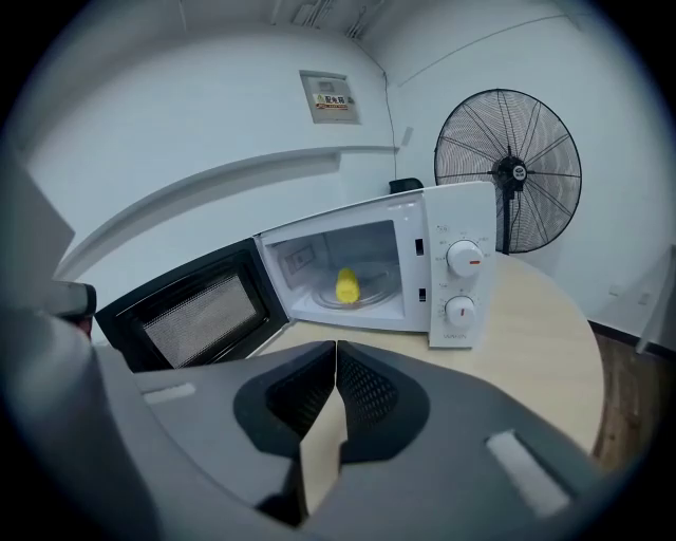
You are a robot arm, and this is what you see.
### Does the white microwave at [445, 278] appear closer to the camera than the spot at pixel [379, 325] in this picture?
yes

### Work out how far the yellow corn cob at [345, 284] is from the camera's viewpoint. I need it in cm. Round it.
around 33 centimetres

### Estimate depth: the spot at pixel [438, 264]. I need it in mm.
around 177 millimetres

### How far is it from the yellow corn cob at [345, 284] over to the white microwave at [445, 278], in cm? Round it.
around 19 centimetres

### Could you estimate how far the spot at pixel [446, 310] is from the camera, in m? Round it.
around 0.19 metres

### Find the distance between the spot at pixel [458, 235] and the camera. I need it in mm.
around 153 millimetres

